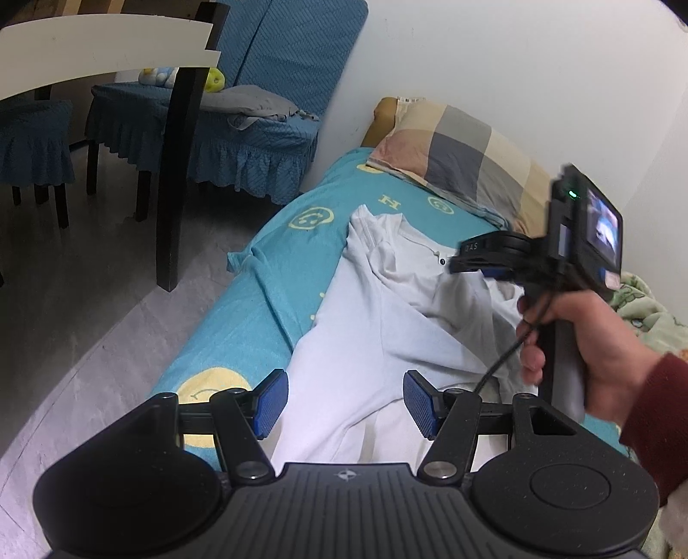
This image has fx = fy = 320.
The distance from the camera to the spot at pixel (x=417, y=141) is 0.797 m.
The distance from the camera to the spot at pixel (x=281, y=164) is 0.850 m.
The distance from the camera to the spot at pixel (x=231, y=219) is 1.121 m.
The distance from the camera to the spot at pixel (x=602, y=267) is 0.191 m.
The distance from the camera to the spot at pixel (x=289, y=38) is 0.803 m.
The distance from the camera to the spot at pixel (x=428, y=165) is 0.810 m.
